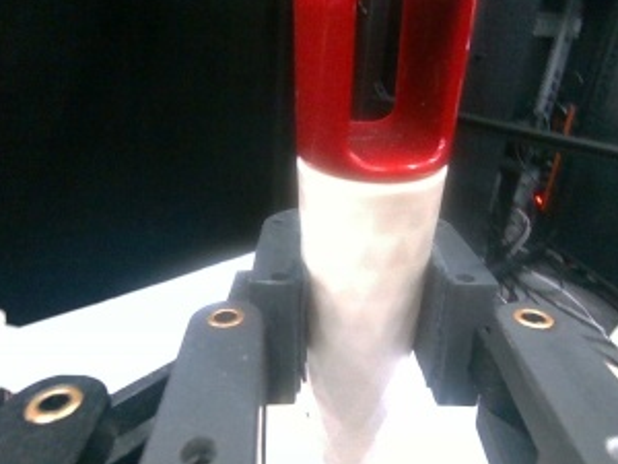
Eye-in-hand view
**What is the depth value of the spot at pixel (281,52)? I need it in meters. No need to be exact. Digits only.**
1.3

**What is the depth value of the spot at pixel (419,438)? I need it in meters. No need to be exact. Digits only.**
0.3

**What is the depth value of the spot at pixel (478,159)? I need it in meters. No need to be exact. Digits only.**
1.4

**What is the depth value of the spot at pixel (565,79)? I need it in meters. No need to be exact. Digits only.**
1.7

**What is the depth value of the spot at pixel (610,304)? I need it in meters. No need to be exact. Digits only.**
1.7

